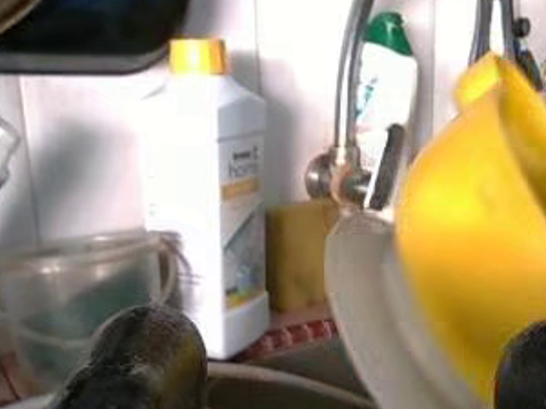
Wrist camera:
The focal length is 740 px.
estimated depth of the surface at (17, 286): 45.8 cm.
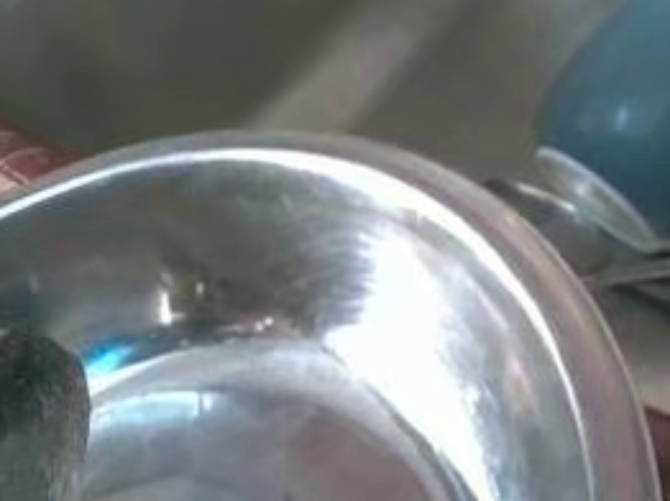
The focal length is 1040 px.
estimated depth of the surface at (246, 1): 44.6 cm.
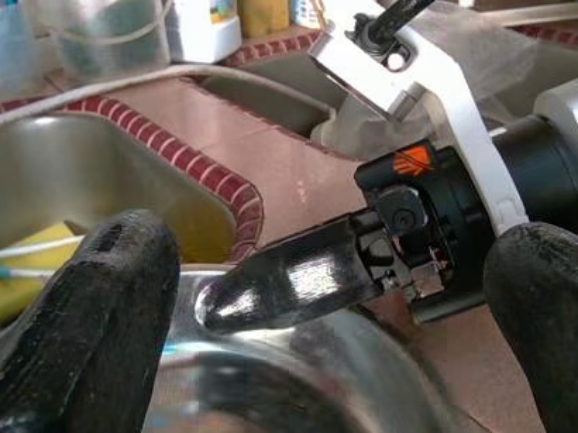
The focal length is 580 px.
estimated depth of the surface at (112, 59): 49.6 cm.
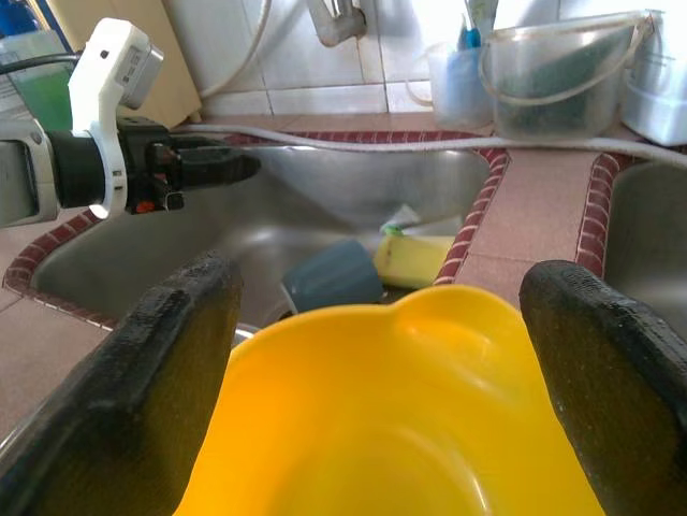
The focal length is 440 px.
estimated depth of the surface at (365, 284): 49.5 cm.
